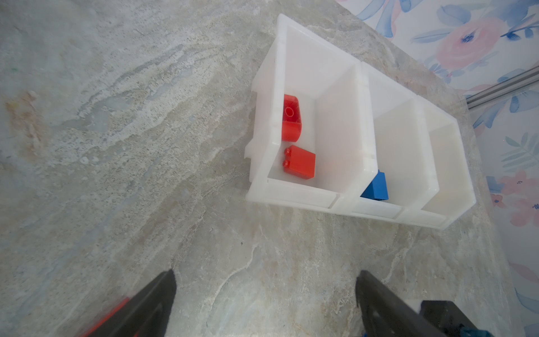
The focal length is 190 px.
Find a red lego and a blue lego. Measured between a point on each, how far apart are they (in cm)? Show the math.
Red lego: pixel (300, 159), depth: about 24.6 cm
Blue lego: pixel (375, 192), depth: about 26.7 cm
Gap in the image plane: about 11.7 cm
Depth gap = 26.7 - 24.6 = 2.1 cm
Distance = sqrt(gap in the image plane^2 + depth gap^2) = sqrt(11.7^2 + 2.1^2) = 11.9 cm
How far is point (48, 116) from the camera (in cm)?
16.3
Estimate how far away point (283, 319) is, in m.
0.208
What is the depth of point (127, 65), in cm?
20.0
